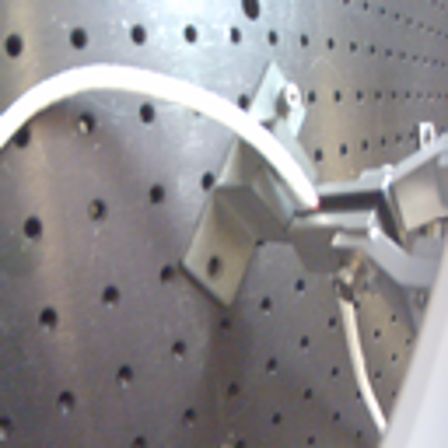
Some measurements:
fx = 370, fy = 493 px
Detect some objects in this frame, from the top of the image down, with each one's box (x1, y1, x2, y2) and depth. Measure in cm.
- white cable: [0, 63, 318, 206], 10.8 cm
- gray metal bracket: [182, 63, 315, 304], 14.6 cm

